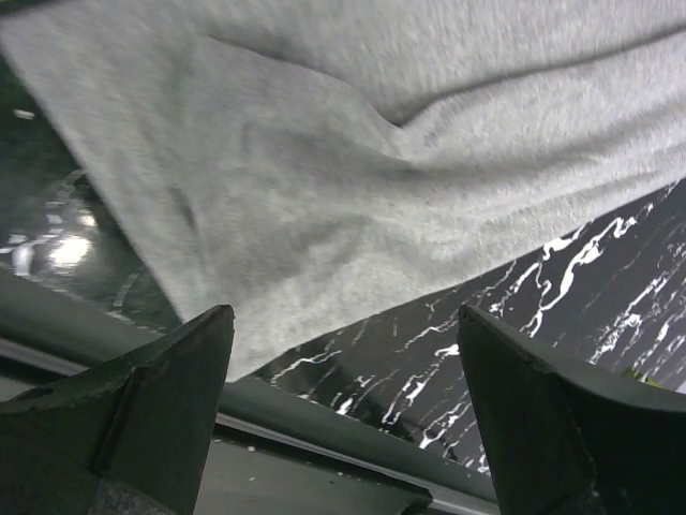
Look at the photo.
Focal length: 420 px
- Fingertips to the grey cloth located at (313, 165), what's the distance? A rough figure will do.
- approx. 6cm
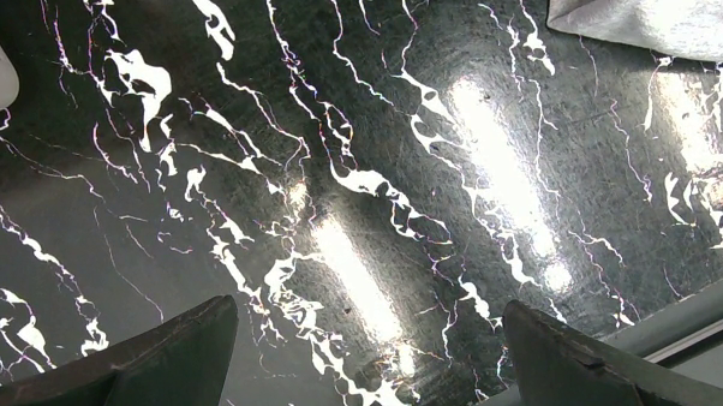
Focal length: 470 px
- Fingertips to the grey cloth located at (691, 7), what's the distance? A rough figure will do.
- approx. 25cm
